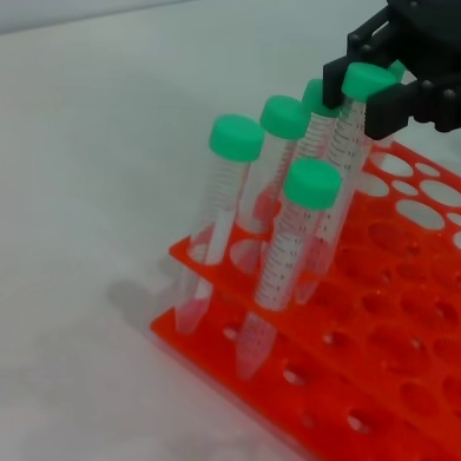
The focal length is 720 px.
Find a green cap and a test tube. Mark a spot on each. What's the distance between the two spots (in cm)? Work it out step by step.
Green cap: at (236, 140), depth ~ 27.6 cm
Test tube: at (311, 184), depth ~ 26.2 cm
Gap in the image plane ~ 3.3 cm
Depth gap = 27.6 - 26.2 = 1.4 cm
Distance = sqrt(gap in the image plane**2 + depth gap**2) = sqrt(3.3**2 + 1.4**2) = 3.6 cm
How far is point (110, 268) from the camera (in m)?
0.37
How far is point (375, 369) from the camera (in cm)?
28.6
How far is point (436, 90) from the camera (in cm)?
30.4
